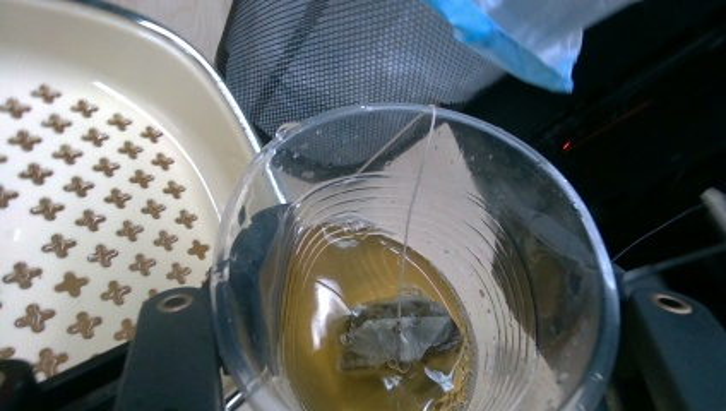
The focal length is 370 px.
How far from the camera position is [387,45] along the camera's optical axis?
224mm

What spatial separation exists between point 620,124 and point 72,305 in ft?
7.305

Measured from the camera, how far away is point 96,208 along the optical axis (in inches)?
4.74

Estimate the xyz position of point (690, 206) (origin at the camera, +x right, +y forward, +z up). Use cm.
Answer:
(142.6, 160.2, -0.6)

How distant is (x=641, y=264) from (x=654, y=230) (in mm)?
170

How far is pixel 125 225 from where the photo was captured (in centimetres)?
12.3

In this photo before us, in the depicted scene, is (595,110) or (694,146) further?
(595,110)

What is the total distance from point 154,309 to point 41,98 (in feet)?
0.357

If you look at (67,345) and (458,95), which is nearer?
(67,345)

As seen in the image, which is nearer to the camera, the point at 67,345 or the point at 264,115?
the point at 67,345

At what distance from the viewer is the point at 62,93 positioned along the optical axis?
0.131 m

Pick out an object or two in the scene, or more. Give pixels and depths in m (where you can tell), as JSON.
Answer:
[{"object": "clear plastic cup", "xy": [411, 266]}, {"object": "pale blue bag", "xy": [514, 38], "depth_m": 0.186}, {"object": "tea bag", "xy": [398, 338]}]

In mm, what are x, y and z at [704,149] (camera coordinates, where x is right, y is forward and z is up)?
(1153, 1245, 186)

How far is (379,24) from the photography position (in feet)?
0.699

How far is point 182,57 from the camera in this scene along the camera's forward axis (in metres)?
0.140

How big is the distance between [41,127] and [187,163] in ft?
0.148

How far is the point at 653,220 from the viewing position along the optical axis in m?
1.728

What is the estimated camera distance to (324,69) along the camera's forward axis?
245 millimetres
